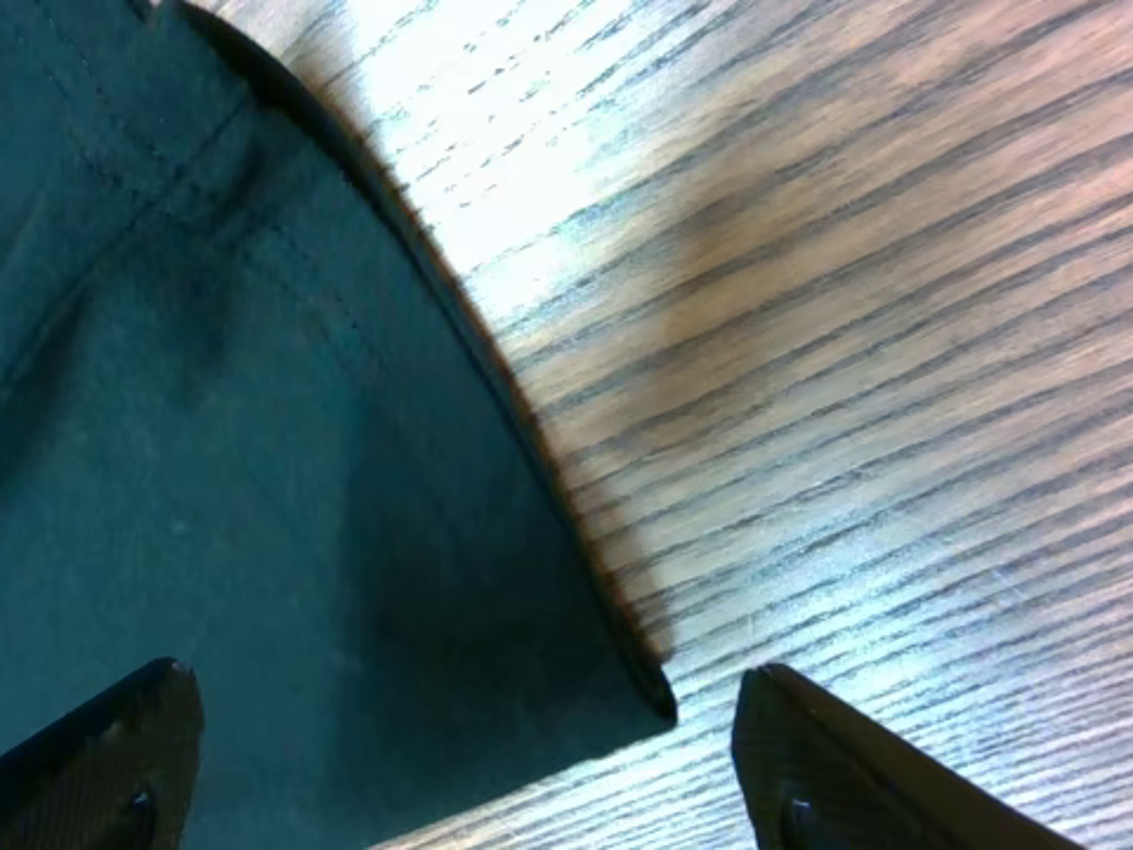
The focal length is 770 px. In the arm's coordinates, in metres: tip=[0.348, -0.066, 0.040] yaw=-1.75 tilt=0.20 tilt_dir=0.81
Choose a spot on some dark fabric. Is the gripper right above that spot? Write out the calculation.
Dark fabric: at (123, 437)
Going straight down, the gripper lands at: (510, 532)
Gap right in the picture ≈ -0.076 m
Gap up in the picture ≈ 0.014 m
Picture right, in the arm's axes = (cos(yaw), sin(yaw)) = (cos(-1.75), sin(-1.75)) = (-0.178, -0.984)
Picture up, in the arm's axes = (-sin(yaw), cos(yaw)) = (0.984, -0.178)
Move = gap right * picture right + gap up * picture up = -0.076 * (-0.178, -0.984) + 0.014 * (0.984, -0.178) = (0.027, 0.072) m
Goal = tip + move = (0.348, -0.066) + (0.027, 0.072) = (0.375, 0.006) m
Length of the move = sqrt(0.027^2 + 0.072^2) = 0.077 m
Lined up (within 0.02 m)? 0.077 >= 0.02, so no
